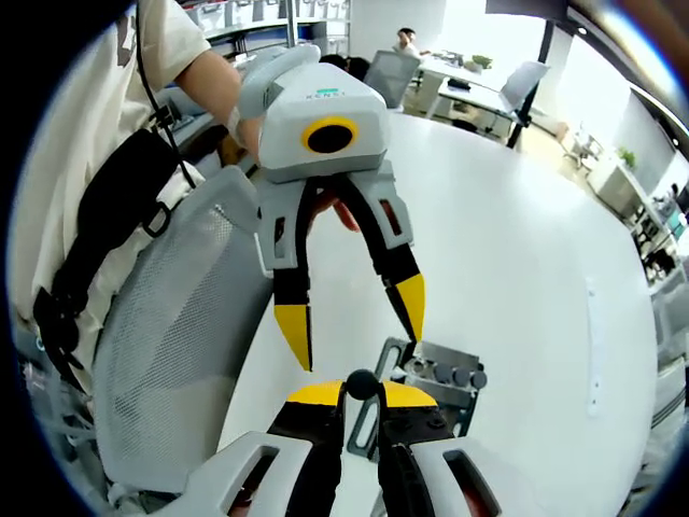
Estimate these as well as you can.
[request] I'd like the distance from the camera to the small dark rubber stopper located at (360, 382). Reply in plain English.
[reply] The depth is 11.9 cm.
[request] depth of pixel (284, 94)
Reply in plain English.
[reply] 7.9 cm, roughly.
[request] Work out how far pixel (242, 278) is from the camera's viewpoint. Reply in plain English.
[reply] 30.4 cm from the camera.
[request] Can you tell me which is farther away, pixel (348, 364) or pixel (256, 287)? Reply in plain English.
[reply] Pixel (256, 287) is the more distant one.
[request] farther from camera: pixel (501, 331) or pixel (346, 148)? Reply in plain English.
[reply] Looks like pixel (501, 331).
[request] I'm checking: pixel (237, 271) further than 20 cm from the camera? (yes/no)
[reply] yes
